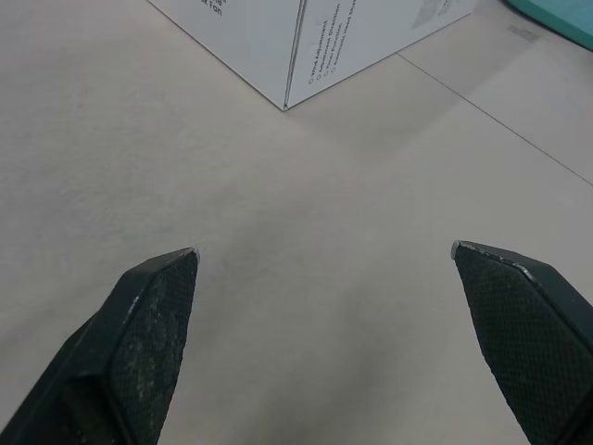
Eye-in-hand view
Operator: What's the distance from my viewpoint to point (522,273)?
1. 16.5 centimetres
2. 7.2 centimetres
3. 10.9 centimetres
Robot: 2.
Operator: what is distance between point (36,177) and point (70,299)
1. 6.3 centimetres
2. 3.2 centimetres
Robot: 1.
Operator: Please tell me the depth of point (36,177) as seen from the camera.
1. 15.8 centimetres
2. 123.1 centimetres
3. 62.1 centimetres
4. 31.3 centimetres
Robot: 1.
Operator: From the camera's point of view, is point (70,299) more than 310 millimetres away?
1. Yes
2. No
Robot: 2.
